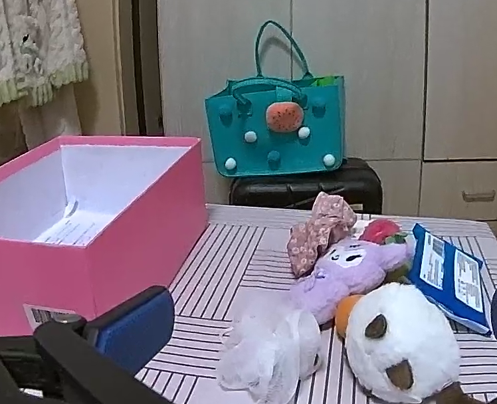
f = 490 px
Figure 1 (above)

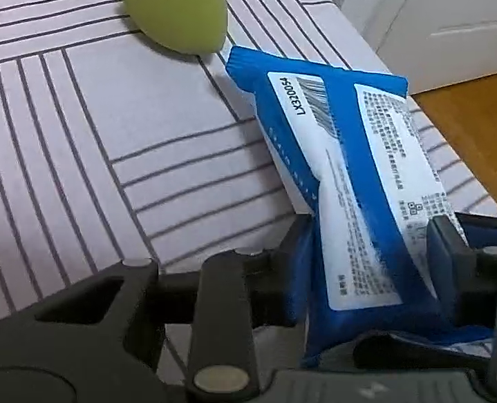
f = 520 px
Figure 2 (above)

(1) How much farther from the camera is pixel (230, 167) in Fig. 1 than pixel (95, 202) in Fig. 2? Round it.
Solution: 99 cm.
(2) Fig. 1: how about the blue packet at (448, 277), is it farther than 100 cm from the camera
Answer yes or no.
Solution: No.
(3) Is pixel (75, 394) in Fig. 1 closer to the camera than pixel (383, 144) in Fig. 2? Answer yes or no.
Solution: Yes.
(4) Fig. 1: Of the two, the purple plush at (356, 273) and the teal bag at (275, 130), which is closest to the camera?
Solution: The purple plush.
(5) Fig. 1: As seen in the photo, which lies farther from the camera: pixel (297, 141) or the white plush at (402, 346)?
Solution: Pixel (297, 141).
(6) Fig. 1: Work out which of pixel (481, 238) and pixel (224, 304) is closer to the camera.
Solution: Pixel (224, 304).
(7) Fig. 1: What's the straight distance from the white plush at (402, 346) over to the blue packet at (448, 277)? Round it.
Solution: Approximately 15 cm.
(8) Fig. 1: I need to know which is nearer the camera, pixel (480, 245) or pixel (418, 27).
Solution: Pixel (480, 245).
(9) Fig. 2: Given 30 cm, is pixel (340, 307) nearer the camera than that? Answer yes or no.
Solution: Yes.
